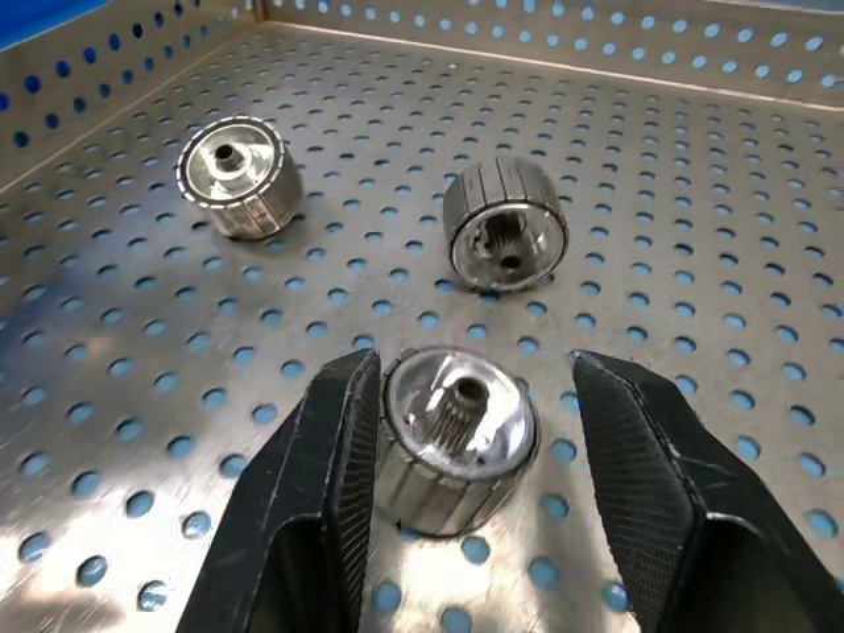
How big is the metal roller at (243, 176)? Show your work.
True span ~ 4.1 cm
Edges: (198, 132), (288, 221)
Apparent span = sqrt((288 - 198)**2 + (221 - 132)**2) = 127 px
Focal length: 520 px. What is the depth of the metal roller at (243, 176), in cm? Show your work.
Distance = focal length * true span / apparent span = 520 * 4.1 / 127 = 16.8 cm
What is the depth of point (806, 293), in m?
0.16
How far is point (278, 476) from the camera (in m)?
0.07
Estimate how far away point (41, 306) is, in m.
0.16
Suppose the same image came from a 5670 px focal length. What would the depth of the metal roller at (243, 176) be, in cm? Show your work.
Distance = focal length * true span / apparent span = 5670 * 4.1 / 127 = 183.0 cm
